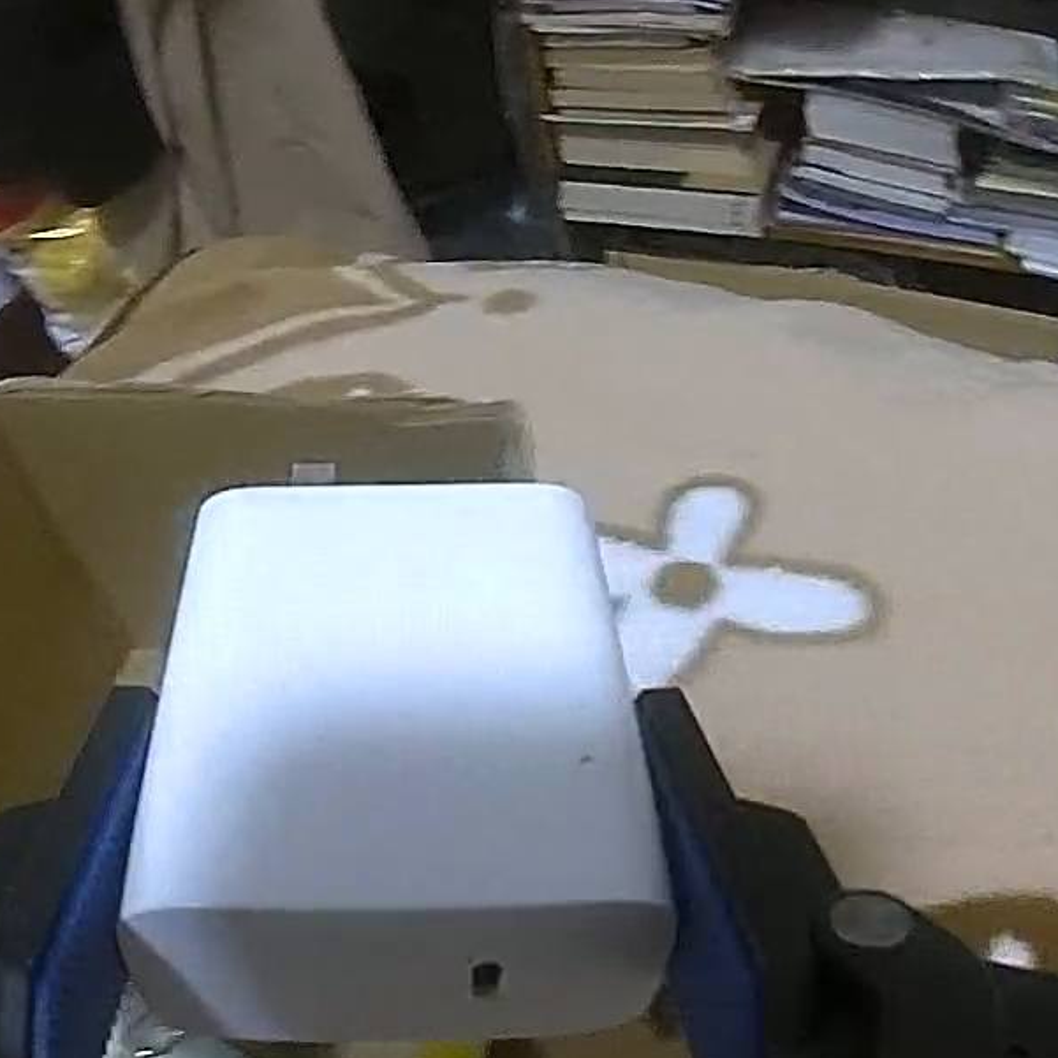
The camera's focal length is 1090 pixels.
How far into the scene is the white block at pixel (391, 764), counting from the camera? -> The camera sees the white block at pixel (391, 764) at a depth of 4.0 inches.
To grasp the white block at pixel (391, 764), what opening width is needed? -> Side to side, the width of the white block at pixel (391, 764) is about 1.9 inches.
